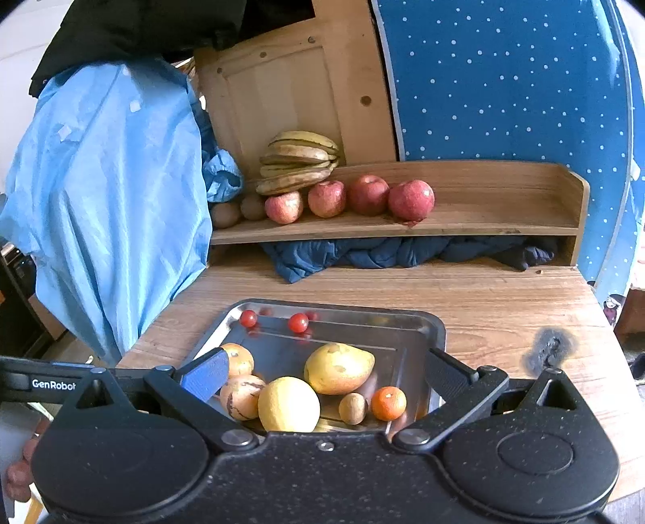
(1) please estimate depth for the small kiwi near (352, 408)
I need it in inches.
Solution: Estimated at 10.0 in.
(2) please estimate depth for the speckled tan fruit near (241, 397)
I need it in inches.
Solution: Estimated at 10.5 in.
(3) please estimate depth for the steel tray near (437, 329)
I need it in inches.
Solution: Estimated at 12.6 in.
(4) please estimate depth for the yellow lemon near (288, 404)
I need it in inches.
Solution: Estimated at 9.5 in.
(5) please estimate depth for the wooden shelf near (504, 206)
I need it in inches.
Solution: Estimated at 16.6 in.
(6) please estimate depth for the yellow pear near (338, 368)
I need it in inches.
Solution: Estimated at 10.5 in.
